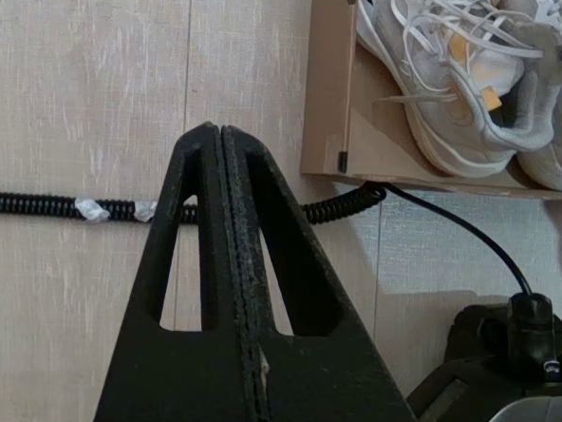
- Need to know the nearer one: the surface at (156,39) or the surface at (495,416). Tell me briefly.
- That would be the surface at (495,416).
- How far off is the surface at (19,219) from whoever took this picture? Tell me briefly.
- Depth: 59.3 centimeters.
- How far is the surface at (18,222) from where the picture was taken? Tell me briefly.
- Depth: 59.3 centimeters.
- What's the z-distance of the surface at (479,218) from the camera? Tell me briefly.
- 70.8 centimeters or so.
